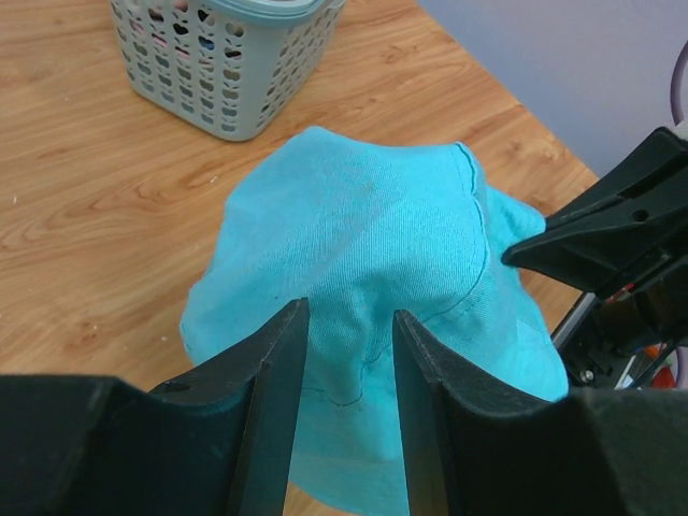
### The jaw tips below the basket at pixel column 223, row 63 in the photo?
Yes.

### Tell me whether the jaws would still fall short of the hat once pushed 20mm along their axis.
yes

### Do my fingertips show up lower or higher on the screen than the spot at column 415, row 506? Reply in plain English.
In the photo, the fingertips appear higher than the spot at column 415, row 506.

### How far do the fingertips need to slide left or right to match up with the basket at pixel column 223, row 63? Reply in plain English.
My estimate is 113mm left.

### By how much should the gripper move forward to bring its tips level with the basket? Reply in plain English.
Roughly 271mm.

